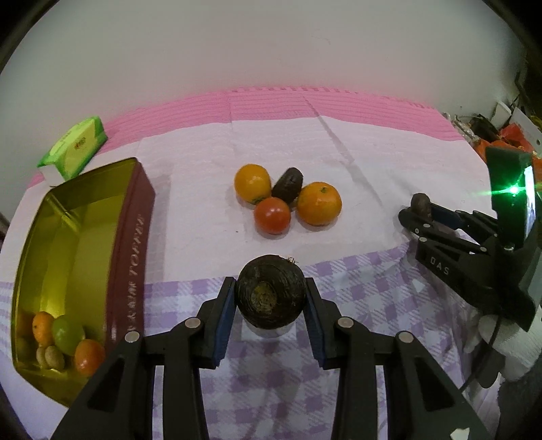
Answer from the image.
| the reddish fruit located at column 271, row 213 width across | 3.0 cm |
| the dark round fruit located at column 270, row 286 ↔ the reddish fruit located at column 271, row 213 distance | 7.9 cm |
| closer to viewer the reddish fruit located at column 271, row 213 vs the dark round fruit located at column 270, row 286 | the dark round fruit |
